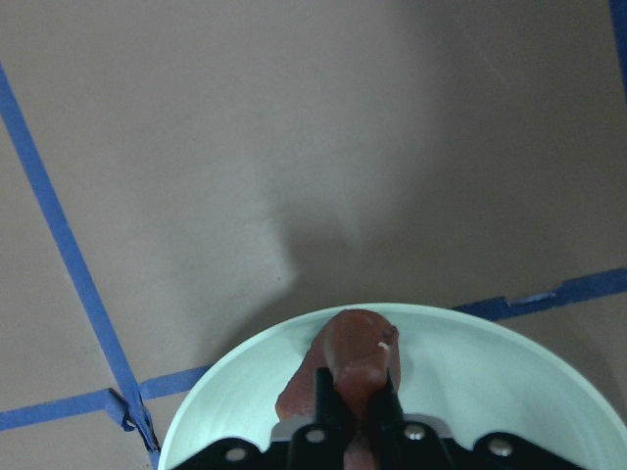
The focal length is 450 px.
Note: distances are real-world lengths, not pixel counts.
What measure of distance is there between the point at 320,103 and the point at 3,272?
166 mm

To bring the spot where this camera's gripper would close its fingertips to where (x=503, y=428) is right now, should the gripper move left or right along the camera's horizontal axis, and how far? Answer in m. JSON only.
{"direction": "right", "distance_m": 0.061}

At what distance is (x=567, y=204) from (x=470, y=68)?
0.207ft

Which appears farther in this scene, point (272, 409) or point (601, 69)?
point (272, 409)

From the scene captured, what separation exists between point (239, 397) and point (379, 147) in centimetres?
11.7

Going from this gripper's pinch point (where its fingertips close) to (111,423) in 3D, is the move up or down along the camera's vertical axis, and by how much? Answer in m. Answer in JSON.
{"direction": "down", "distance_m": 0.034}

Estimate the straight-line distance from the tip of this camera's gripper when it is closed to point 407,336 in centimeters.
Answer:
3.8

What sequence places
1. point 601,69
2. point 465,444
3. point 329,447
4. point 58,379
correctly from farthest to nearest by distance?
1. point 58,379
2. point 465,444
3. point 601,69
4. point 329,447

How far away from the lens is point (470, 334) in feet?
0.55

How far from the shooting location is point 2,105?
19.3 cm

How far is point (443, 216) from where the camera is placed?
17.9cm

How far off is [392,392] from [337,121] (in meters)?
0.10

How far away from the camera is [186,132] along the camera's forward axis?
0.18 metres

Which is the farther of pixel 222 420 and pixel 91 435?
pixel 91 435

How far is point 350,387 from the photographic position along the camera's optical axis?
0.13 meters

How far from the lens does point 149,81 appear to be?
0.18 metres

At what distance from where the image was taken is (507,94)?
0.545ft

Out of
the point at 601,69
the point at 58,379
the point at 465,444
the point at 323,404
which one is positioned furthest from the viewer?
the point at 58,379

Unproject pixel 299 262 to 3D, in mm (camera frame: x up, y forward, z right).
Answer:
(-11, 191, -7)

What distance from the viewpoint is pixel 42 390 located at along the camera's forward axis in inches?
8.75

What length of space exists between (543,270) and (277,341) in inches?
4.23

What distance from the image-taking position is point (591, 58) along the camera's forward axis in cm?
16.0

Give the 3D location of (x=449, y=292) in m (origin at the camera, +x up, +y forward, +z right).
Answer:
(-0.023, 0.185, 0.054)

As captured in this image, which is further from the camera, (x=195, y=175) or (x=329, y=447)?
(x=195, y=175)

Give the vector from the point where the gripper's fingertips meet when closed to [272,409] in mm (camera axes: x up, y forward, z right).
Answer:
(-17, 35, -31)

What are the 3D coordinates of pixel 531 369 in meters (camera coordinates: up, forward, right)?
(-0.048, 0.163, 0.078)

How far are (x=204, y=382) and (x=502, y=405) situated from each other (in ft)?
0.38
